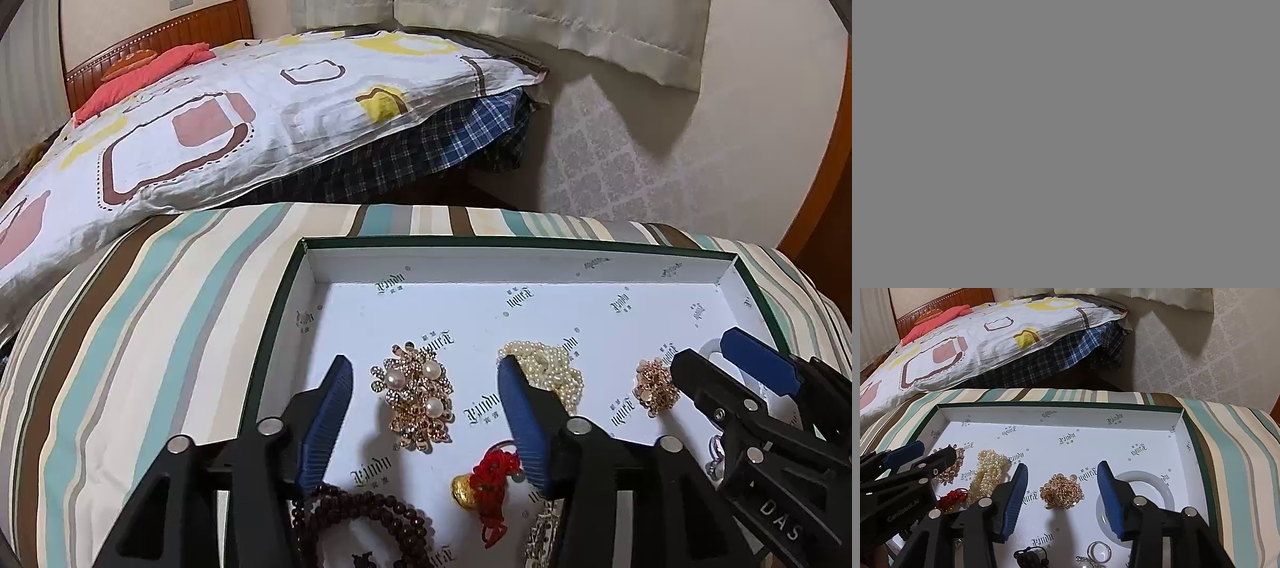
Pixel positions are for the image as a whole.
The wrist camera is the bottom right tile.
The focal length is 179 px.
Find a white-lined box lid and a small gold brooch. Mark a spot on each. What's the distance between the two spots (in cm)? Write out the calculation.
White-lined box lid: at (1061, 416), depth ~ 19.8 cm
Small gold brooch: at (1063, 490), depth ~ 15.0 cm
Offset across the image ~ 6.7 cm
Depth offset = 19.8 - 15.0 = 4.8 cm
Total distance = sqrt(offset across the image**2 + depth offset**2) = sqrt(6.7**2 + 4.8**2) = 8.2 cm
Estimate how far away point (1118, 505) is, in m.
0.07
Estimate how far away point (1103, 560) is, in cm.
10.5
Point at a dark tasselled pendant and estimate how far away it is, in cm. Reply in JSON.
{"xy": [1029, 563], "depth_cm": 10.0}
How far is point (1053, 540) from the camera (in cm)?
12.2
